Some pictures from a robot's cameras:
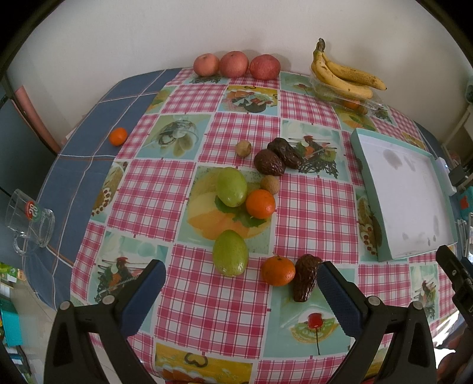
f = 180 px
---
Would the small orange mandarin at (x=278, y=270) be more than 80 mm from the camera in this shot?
Yes
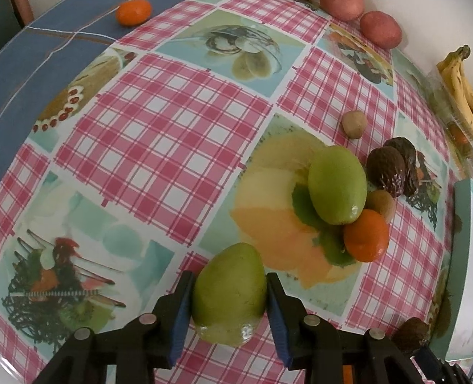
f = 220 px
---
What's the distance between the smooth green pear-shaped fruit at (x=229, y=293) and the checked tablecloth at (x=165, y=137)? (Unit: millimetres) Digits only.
107
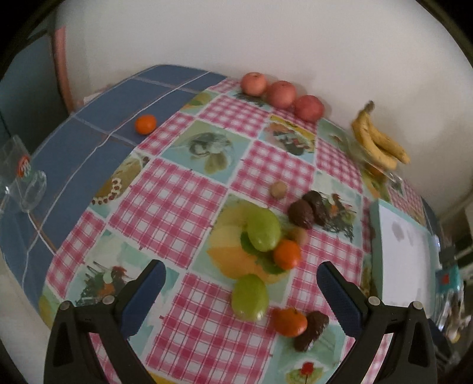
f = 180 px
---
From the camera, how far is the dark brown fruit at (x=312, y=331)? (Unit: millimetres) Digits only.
159
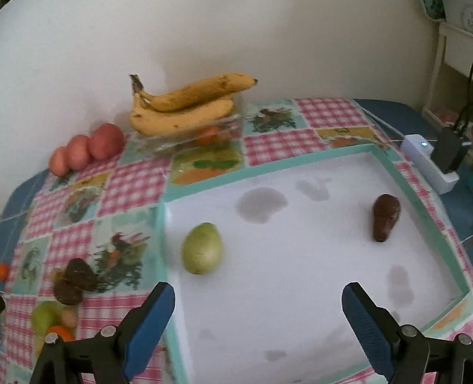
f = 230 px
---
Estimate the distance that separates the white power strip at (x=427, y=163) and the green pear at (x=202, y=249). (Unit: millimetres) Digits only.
346
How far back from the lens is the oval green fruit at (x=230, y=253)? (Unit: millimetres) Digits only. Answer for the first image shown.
179
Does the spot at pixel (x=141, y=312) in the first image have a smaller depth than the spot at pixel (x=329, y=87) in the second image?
Yes
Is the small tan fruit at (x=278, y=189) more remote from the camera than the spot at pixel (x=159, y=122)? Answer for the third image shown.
No
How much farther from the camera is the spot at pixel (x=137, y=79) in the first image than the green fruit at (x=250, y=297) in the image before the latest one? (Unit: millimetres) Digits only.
268
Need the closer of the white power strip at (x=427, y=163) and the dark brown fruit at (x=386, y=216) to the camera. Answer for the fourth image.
dark brown fruit
